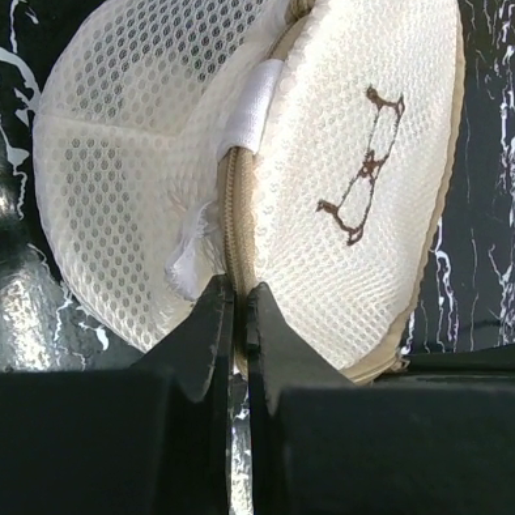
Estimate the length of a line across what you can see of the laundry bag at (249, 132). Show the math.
Real span: about 16.7 cm
Opposite edges: (40, 101), (452, 162)
Span in pixels = sqrt((452 - 40)^2 + (162 - 101)^2) = 416 px
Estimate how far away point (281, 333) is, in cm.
10.0
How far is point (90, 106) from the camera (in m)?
0.17
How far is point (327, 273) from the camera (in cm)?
17.4
